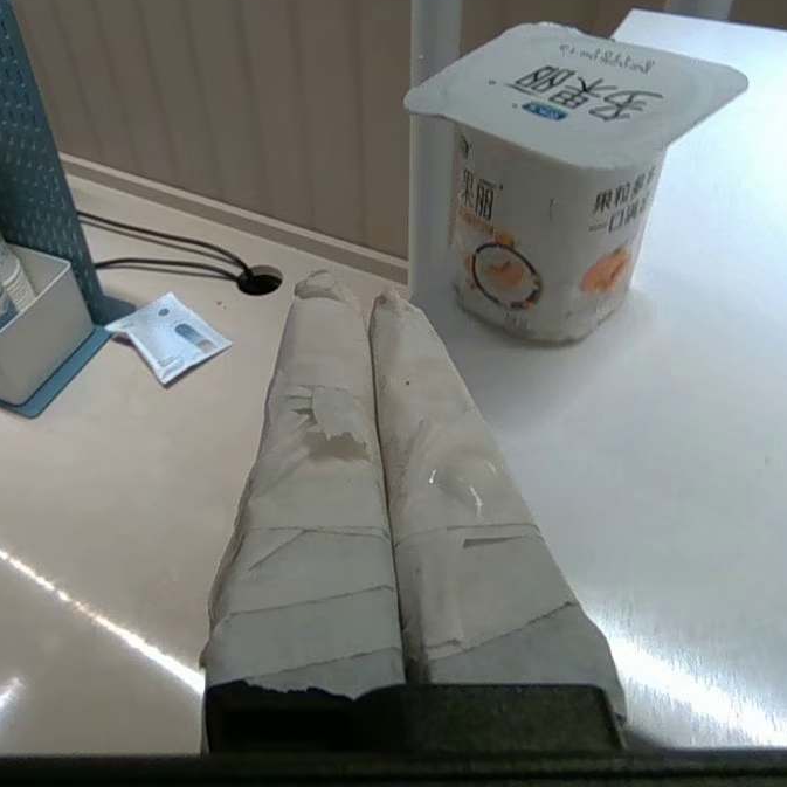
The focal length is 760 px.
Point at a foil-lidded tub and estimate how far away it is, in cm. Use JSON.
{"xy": [559, 179], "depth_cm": 17.2}
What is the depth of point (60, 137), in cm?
119.6
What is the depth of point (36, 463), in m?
0.800
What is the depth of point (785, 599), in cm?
15.2
